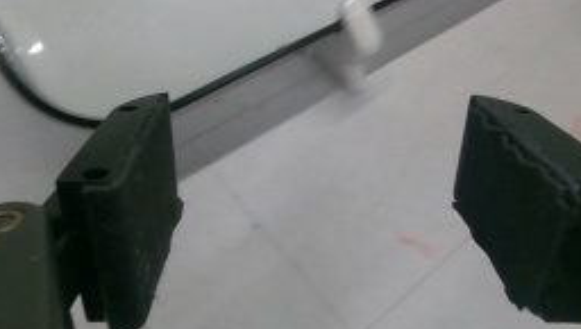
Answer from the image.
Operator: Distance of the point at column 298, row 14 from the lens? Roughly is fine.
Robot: 18 cm
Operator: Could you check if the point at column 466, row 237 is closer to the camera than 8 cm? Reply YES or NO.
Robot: NO
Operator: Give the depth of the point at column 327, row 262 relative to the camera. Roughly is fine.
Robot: 17 cm
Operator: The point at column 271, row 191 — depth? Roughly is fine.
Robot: 18 cm
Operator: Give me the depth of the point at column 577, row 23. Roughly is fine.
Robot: 27 cm
